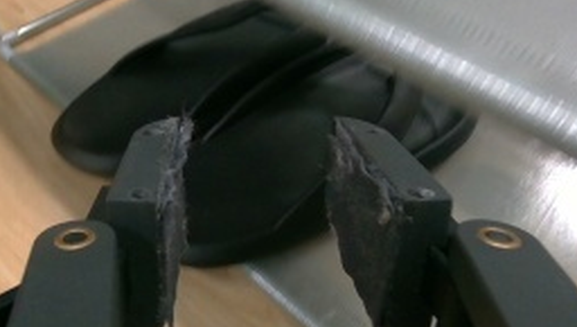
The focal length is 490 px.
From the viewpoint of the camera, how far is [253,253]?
0.275m

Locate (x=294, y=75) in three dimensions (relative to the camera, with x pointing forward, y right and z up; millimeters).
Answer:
(344, 3, 62)

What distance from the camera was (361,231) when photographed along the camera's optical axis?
87 mm

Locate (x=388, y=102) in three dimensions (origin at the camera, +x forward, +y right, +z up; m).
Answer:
(0.345, 0.067, 0.042)

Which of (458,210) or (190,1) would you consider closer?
(458,210)

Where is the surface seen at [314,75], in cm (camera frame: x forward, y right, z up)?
(35.3, 1.8, 6.3)

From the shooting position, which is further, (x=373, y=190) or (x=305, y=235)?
(x=305, y=235)

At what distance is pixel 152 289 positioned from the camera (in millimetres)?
76

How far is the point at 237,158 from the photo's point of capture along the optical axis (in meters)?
0.306

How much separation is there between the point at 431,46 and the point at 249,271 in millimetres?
196

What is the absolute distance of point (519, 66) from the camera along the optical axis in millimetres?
126

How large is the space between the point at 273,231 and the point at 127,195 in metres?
0.207

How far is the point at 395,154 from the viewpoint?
0.090 metres

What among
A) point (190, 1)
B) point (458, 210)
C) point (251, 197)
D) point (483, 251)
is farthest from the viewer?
point (190, 1)

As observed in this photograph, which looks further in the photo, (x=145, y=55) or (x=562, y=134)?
(x=145, y=55)

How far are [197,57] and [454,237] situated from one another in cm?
31.7

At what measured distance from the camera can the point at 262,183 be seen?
0.296m

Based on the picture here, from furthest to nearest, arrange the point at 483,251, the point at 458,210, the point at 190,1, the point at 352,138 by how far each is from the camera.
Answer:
the point at 190,1 → the point at 458,210 → the point at 352,138 → the point at 483,251

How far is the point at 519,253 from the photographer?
71 mm

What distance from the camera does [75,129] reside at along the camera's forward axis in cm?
30.6

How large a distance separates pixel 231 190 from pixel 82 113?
119mm

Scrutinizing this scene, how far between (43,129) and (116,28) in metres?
0.130

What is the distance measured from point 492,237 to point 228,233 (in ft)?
0.685
